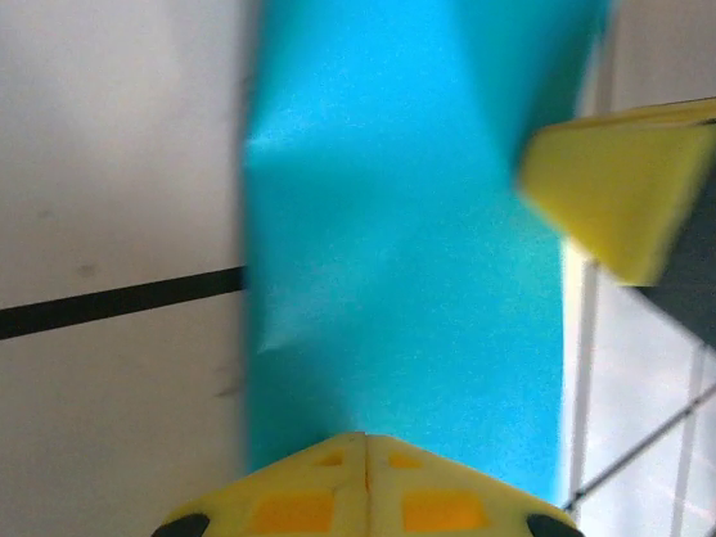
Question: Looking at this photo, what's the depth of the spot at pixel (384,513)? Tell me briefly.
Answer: It's about 64 millimeters away.

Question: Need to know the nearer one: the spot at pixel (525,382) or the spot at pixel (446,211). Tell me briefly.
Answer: The spot at pixel (446,211) is closest.

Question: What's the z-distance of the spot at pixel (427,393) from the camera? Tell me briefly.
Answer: It's 117 millimeters away.

